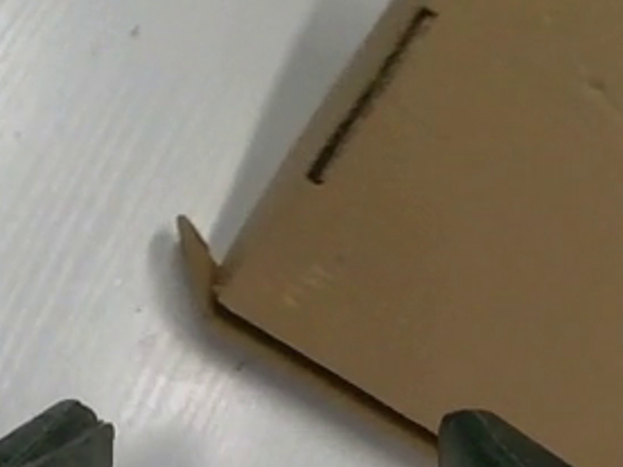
Query: Compute the norm of the vector from pixel x=402, y=445 to pixel x=583, y=98.
(1) 115 mm
(2) 75 mm
Result: 1
Query: What's the depth to pixel x=434, y=37?
(1) 213 mm
(2) 441 mm
Result: 1
Query: how far away is pixel x=314, y=375 from the camera in this shot
(1) 158 mm
(2) 65 mm
(3) 247 mm
(4) 102 mm
Result: 3
